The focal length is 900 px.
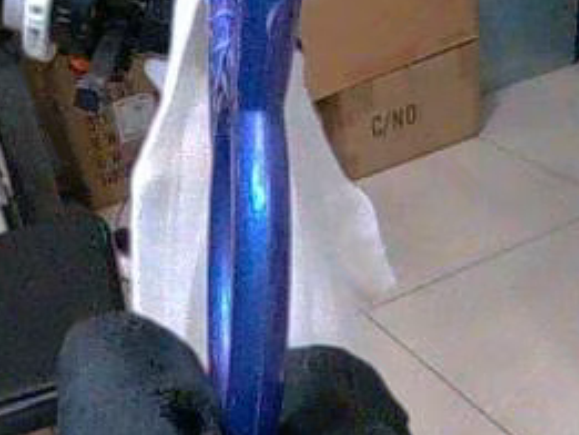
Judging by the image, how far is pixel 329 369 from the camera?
9.0 centimetres

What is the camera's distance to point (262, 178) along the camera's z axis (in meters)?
0.08

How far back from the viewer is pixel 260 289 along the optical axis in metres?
0.08

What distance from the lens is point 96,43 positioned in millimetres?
417

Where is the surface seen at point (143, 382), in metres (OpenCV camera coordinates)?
(-0.012, 0.014, 0.073)

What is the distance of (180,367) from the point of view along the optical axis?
78 millimetres

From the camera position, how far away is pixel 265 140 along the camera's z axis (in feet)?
0.28

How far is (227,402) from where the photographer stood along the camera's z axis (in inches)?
3.07

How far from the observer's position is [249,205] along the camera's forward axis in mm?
84

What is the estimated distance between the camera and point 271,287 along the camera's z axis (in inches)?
3.19
